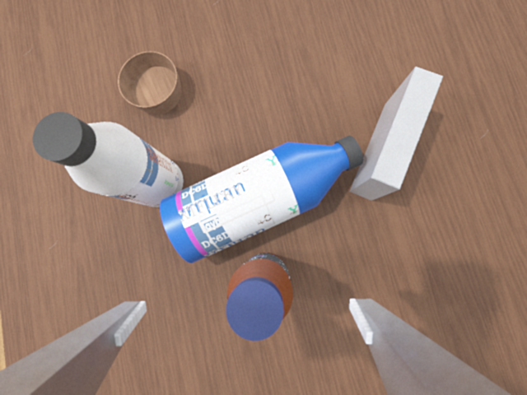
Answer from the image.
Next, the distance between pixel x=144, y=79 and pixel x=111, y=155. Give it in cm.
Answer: 16.5
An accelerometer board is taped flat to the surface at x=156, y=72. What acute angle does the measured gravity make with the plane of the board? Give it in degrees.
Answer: 90
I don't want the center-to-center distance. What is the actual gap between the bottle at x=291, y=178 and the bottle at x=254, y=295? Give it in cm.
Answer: 1.8
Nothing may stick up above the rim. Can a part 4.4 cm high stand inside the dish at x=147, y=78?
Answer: No.
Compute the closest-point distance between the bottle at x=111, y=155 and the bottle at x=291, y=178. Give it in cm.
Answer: 0.6
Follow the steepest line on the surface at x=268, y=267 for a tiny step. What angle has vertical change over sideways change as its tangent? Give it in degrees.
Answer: 72
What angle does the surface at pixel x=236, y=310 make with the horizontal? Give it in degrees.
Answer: 0
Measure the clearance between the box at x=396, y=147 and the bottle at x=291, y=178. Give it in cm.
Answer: 0.4
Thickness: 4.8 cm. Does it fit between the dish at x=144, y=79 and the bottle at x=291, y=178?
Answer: Yes.
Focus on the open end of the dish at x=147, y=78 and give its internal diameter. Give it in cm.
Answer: 6.1
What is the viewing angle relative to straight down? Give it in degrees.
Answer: 9
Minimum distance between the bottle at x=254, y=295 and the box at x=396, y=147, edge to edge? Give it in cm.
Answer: 9.9
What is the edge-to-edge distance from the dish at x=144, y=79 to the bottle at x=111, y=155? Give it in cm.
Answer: 4.6
